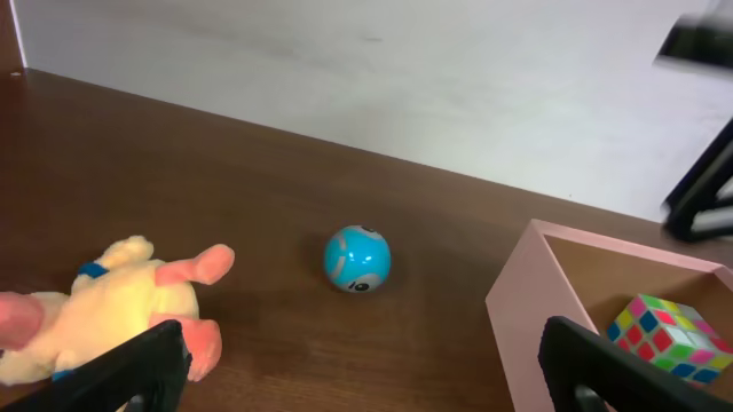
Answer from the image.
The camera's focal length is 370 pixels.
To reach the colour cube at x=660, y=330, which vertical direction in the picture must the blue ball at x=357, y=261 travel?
Down.
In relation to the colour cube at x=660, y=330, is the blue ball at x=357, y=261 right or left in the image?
Left.
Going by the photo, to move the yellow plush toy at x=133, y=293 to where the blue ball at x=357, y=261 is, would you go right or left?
Right.
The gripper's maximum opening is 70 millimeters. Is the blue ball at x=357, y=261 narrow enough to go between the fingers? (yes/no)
Yes.
